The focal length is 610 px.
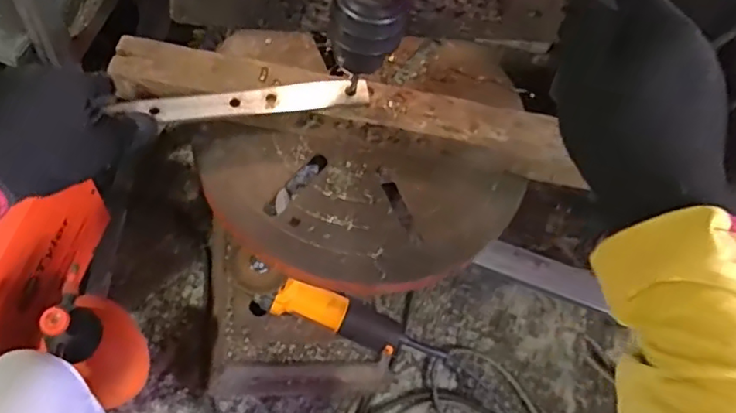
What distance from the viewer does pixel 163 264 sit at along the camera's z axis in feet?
3.590

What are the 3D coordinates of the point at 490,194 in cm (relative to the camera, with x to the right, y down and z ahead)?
(10.2, -1.2, 55.8)

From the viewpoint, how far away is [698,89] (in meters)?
0.364

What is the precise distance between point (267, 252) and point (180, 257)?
652mm

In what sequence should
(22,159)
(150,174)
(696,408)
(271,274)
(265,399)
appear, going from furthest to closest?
(150,174)
(265,399)
(271,274)
(22,159)
(696,408)

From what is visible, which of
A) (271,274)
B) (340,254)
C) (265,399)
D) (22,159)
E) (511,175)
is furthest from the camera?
(265,399)

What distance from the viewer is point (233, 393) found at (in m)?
0.986

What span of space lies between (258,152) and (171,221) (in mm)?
656

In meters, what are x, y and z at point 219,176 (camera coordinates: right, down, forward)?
(-0.132, -0.026, 0.520)

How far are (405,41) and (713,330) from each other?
15.92 inches

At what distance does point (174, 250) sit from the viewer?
111.0cm

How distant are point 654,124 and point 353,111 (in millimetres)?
243

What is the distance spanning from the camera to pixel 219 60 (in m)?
0.525

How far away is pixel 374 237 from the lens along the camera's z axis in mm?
528

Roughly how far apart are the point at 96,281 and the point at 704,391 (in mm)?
982

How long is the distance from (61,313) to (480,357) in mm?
722

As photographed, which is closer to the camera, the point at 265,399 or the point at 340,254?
the point at 340,254

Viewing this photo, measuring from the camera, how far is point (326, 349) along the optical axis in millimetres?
980

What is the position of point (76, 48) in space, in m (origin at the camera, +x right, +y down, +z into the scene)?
(-0.430, -0.233, 0.824)

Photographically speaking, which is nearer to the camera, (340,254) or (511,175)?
(340,254)

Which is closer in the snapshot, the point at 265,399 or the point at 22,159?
the point at 22,159

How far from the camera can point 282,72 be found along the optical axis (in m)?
0.536

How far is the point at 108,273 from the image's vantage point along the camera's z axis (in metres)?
1.064
